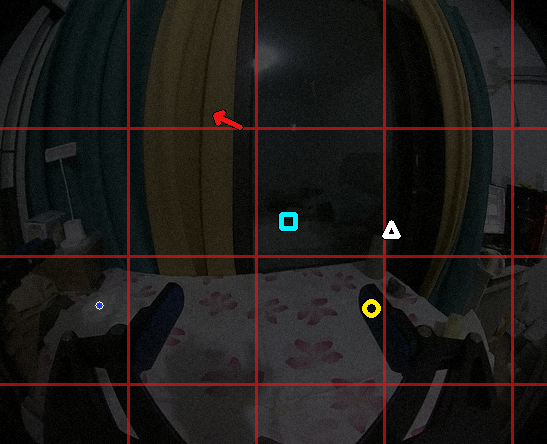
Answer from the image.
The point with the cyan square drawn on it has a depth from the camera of 83.1cm.
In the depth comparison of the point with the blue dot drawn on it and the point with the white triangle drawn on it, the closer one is the point with the blue dot drawn on it.
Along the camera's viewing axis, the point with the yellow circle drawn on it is 9.0cm out.
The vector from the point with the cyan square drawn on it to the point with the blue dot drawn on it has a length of 72.6cm.
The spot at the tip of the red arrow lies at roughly 48.9cm from the camera.
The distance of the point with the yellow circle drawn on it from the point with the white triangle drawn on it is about 54.3cm.
